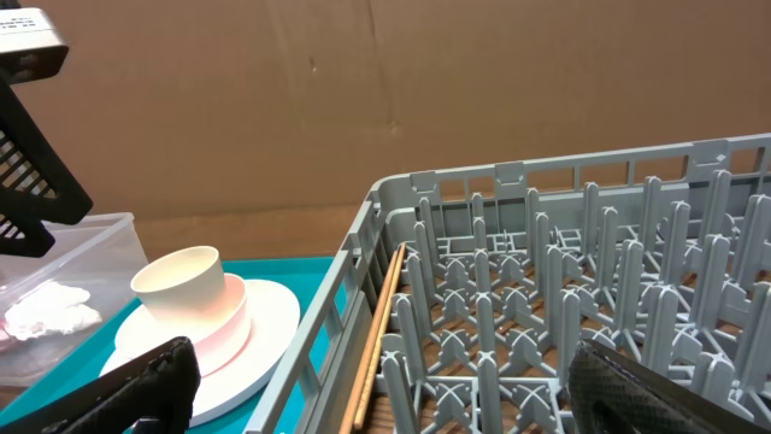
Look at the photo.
Ignoring sideways offset, the large teal serving tray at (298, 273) is ahead of the fingertips along the tool axis by 35 centimetres.
Centering the tool tip on the grey dish rack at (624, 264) calls for a sideways translation of 17 centimetres right.
To be level with the grey dish rack, the gripper must still advance 17 centimetres.
Moving straight along its axis, the tool tip reaches the level of the thin wooden stick at (394, 265) after 29 centimetres.
